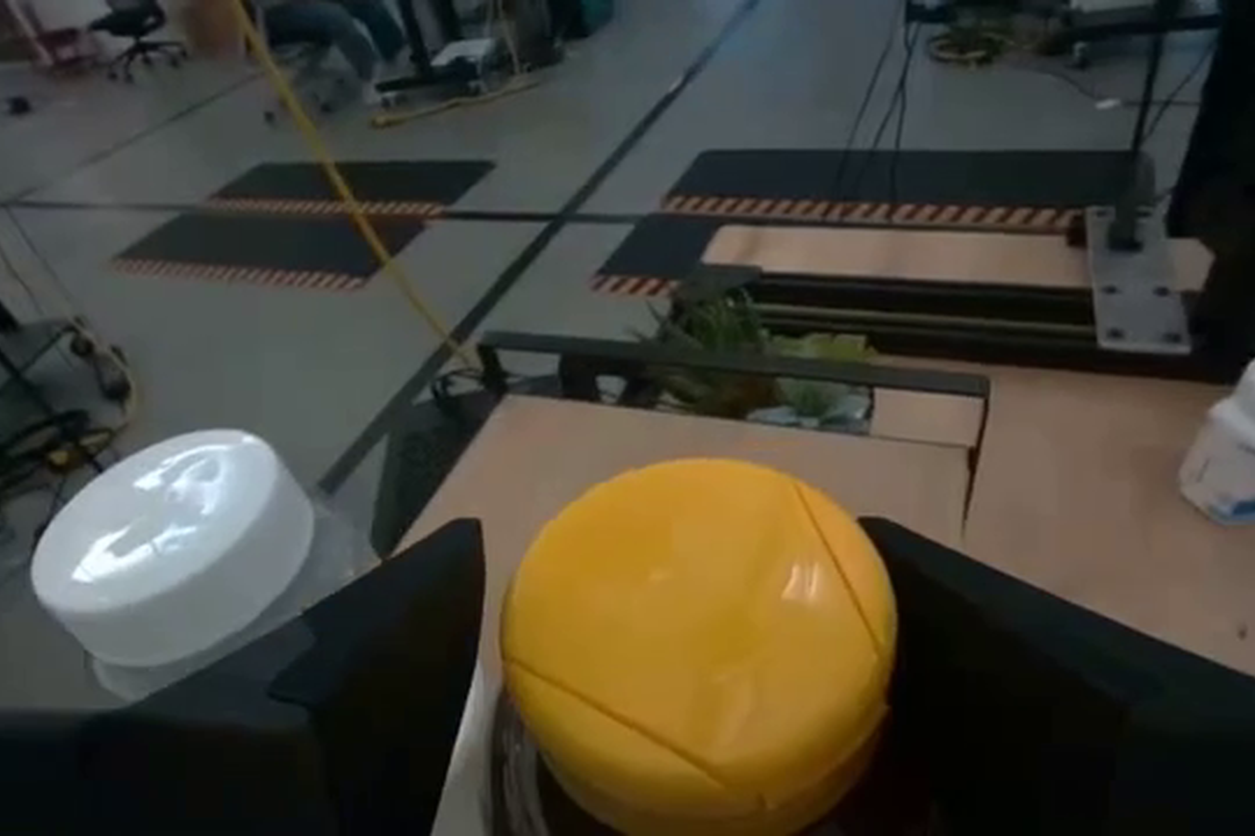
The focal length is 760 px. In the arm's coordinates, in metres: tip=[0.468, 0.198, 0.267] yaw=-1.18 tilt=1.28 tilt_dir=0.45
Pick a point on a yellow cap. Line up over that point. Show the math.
Yellow cap: pixel (698, 609)
Where the gripper would land: (671, 555)
Gap right in the image: about 0.003 m
Gap up in the image: about -0.023 m
Image right, in the arm's axes = (cos(yaw), sin(yaw)) = (cos(-1.18), sin(-1.18)) = (0.381, -0.925)
Image up, in the arm's axes = (-sin(yaw), cos(yaw)) = (0.925, 0.381)
Move = gap right * image right + gap up * image up = 0.003 * (0.381, -0.925) + (-0.023) * (0.925, 0.381) = (-0.020, -0.012) m
New position = tip + move = (0.468, 0.198) + (-0.020, -0.012) = (0.448, 0.186) m
Distance to move = sqrt((-0.020)^2 + (-0.012)^2) = 0.023 m
Lined up before moving (within 0.02 m)? 0.023 >= 0.02, so no
